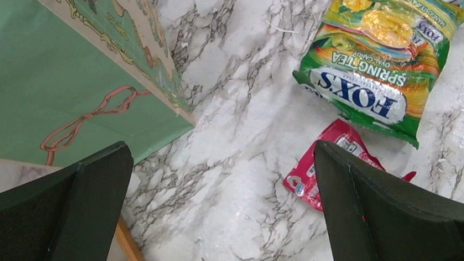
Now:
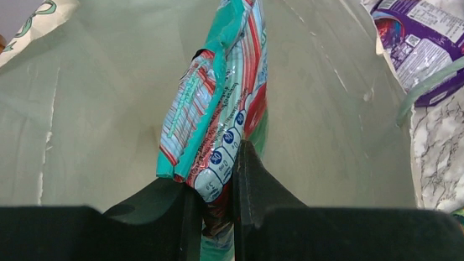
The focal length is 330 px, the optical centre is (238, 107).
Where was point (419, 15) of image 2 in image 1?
out of view
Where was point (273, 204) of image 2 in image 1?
on the gripper
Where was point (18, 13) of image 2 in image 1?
out of view
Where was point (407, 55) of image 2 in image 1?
out of view
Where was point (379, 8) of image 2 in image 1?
out of view
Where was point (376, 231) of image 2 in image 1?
on the gripper
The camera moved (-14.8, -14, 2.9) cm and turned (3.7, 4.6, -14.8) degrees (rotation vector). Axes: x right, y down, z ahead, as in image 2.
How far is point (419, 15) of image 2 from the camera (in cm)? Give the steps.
Same point in image 1: out of view, so can't triangulate
Depth ≈ 37.2 cm
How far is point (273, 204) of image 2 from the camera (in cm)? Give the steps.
Same point in image 1: it moves with the camera, so can't triangulate
Depth ≈ 7.8 cm
